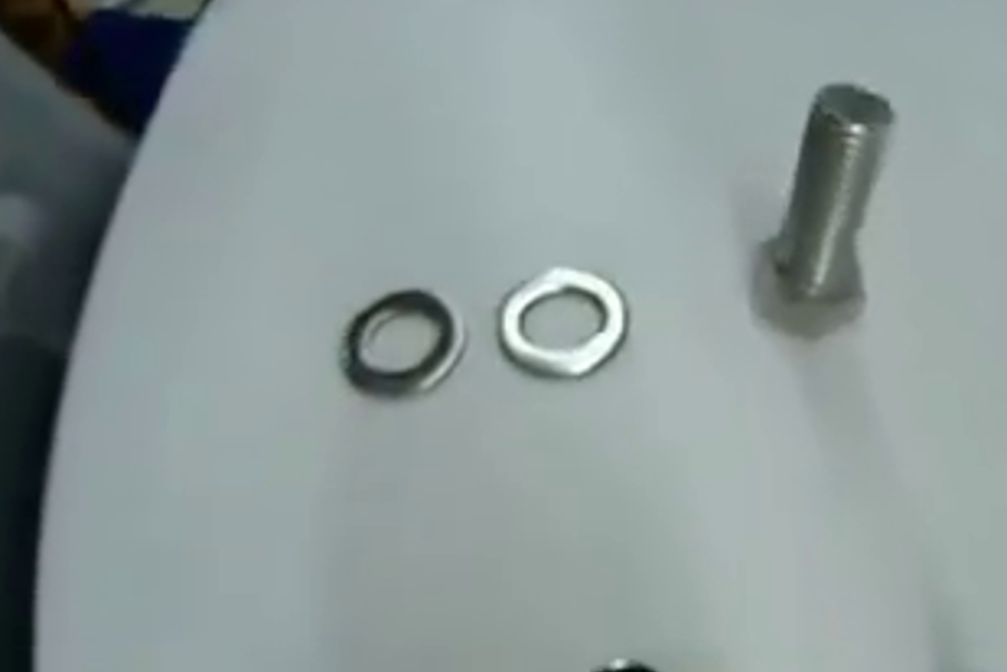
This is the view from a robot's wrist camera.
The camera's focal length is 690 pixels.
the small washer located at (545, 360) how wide 34 millimeters.
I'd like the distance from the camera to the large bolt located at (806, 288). 172 millimeters.
